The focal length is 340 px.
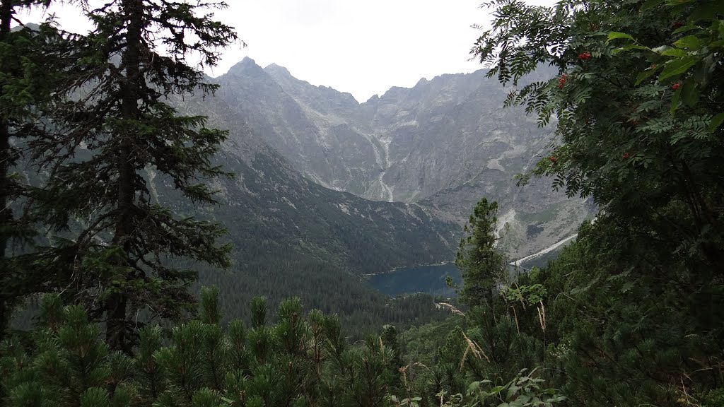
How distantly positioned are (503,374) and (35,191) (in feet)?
33.2

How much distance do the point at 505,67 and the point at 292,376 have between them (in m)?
4.39

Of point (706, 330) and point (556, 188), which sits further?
point (556, 188)

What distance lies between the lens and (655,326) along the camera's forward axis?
393 centimetres

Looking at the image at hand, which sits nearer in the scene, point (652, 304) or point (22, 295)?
point (652, 304)

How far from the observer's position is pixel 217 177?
8.77 meters

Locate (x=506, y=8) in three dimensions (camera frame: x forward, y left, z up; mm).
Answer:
(4258, -1820, 2451)

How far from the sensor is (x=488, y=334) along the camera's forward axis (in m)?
3.46

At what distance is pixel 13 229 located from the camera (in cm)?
763

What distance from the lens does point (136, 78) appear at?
7.68 metres

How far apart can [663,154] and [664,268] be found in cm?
136

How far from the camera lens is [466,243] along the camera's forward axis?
73.6ft

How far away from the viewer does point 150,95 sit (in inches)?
324

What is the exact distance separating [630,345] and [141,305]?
787 centimetres

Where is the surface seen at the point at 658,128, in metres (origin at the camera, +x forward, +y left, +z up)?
(3.02, -2.65, 0.67)

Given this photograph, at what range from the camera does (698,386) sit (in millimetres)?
3070

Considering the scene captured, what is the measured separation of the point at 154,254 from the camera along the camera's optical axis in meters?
7.83

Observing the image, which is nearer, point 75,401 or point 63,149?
point 75,401

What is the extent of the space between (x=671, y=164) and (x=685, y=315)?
1643 mm

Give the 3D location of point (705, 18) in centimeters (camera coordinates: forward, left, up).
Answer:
(129, -131, 70)

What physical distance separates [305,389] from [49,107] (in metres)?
7.90

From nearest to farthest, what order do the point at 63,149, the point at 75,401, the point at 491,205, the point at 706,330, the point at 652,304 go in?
the point at 75,401, the point at 706,330, the point at 652,304, the point at 63,149, the point at 491,205

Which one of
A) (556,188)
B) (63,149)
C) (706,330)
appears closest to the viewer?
(706,330)
